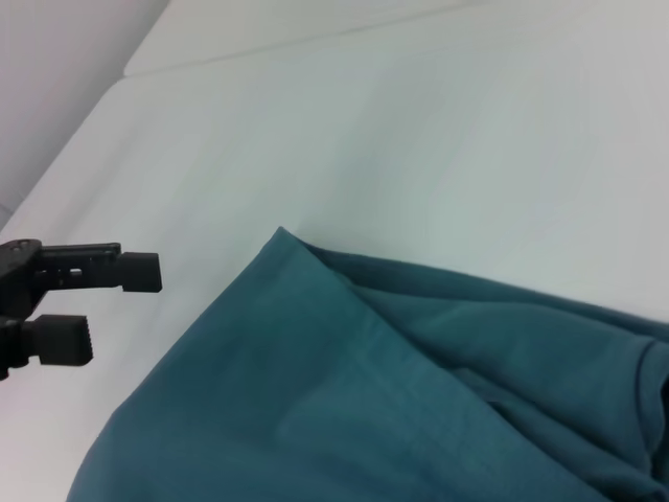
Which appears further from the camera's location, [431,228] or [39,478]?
[39,478]

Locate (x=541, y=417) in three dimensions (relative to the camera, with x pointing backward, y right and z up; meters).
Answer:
(-0.218, 0.069, -0.056)

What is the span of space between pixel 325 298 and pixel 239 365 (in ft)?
0.187

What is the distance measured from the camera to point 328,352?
30.4 cm

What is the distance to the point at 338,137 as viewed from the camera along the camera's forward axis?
16.96 inches

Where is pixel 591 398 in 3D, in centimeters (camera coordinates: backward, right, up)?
(-21.1, 8.3, -4.8)

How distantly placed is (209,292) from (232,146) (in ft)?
0.489

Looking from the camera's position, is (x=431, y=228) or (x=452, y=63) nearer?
(x=431, y=228)

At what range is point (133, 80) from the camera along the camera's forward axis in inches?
30.47

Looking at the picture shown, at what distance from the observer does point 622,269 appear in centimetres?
25.5

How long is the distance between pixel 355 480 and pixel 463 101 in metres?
0.226

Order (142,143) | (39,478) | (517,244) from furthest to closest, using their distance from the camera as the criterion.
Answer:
(142,143) → (39,478) → (517,244)

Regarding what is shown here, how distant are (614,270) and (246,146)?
321 mm

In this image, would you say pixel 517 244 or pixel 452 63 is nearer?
pixel 517 244

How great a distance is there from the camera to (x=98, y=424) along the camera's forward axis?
413mm

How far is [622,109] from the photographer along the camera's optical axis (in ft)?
0.984

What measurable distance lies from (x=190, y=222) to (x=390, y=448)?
29.0 centimetres

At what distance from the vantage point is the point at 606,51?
0.327 m

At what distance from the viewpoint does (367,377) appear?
281mm

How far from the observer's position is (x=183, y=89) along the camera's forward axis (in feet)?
2.149

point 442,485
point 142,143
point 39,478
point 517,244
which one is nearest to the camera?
point 442,485

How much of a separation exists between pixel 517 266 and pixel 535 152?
0.067 metres

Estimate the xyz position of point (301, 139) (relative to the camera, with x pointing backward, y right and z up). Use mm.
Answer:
(-460, -28, 83)
